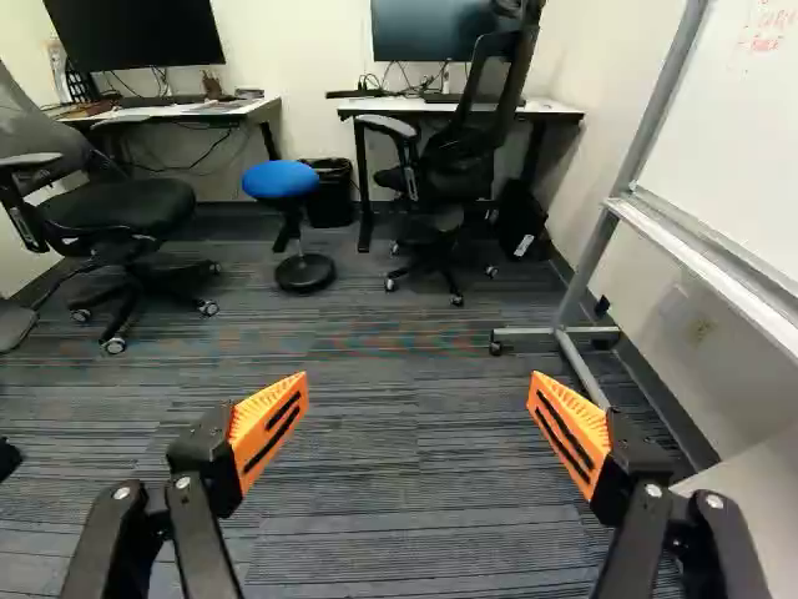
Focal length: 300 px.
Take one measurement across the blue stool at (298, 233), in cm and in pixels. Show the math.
True span ≈ 61.4 cm
Edges: (272, 161), (319, 288)
Span in pixels = √((319 - 272)² + (288 - 161)²) = 135 px
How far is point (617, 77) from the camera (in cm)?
128.0
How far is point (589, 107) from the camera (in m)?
1.480
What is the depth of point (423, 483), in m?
0.914
